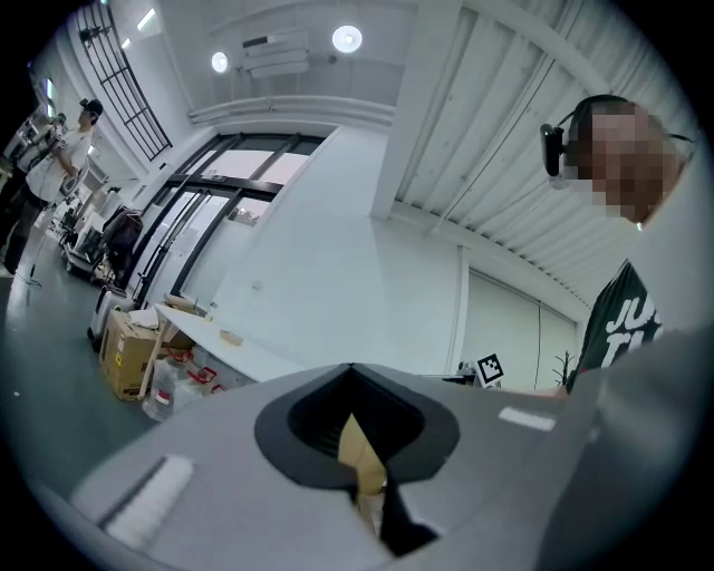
[INFO] deeper object, the surface at column 444, row 222 vs the white table at column 241, row 350: the surface at column 444, row 222
[INFO] the surface at column 278, row 231 depth estimate: 1.71 meters
[INFO] which nearer the surface at column 347, row 189 or the surface at column 240, row 147: the surface at column 347, row 189
[INFO] further back: the surface at column 507, row 291 or the surface at column 326, row 265: the surface at column 507, row 291
